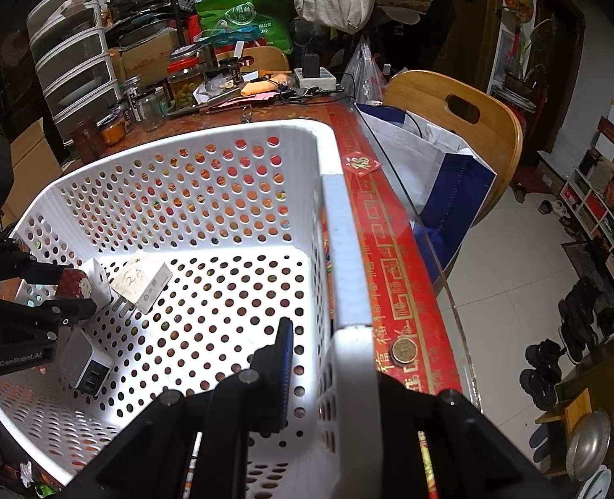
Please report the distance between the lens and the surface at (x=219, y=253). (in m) Roughly 0.243m
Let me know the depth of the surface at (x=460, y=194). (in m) Roughly 0.443m
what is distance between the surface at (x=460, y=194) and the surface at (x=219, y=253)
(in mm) Roughly 455mm
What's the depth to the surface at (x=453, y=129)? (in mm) Roughly 467mm
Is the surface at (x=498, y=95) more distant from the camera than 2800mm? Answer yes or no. No
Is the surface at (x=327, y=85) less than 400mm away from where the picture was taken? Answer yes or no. No
